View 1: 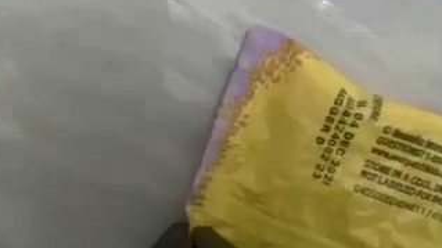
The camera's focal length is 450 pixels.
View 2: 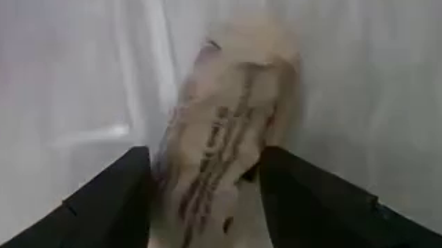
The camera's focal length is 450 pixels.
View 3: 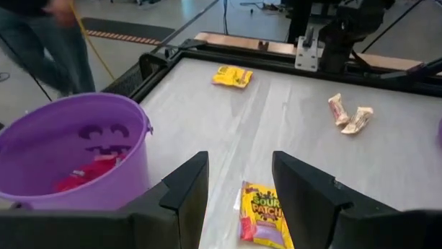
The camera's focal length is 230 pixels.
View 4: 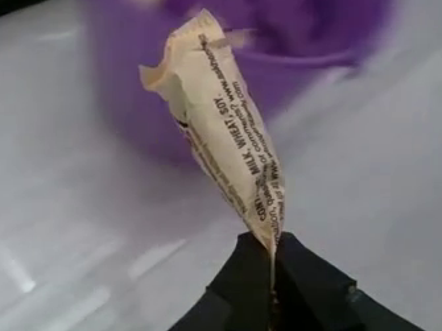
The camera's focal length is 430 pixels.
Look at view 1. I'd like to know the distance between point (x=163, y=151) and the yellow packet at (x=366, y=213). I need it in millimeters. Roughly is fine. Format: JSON {"estimate_mm": 48}
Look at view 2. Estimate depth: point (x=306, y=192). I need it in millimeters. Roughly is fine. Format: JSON {"estimate_mm": 87}
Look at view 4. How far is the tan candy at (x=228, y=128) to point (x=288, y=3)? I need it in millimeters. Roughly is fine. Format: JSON {"estimate_mm": 191}
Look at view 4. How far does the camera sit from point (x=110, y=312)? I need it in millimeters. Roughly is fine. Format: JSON {"estimate_mm": 204}
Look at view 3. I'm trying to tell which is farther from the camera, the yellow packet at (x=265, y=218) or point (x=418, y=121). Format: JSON {"estimate": "point (x=418, y=121)"}
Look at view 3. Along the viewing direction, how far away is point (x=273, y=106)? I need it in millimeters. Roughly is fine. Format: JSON {"estimate_mm": 454}
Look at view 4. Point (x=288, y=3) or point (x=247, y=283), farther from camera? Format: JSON {"estimate": "point (x=288, y=3)"}
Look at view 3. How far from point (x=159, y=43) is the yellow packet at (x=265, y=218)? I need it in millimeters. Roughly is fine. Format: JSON {"estimate_mm": 2717}
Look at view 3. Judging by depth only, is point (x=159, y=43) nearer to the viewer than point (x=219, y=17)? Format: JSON {"estimate": true}
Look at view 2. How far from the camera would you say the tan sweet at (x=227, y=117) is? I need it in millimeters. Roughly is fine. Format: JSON {"estimate_mm": 105}
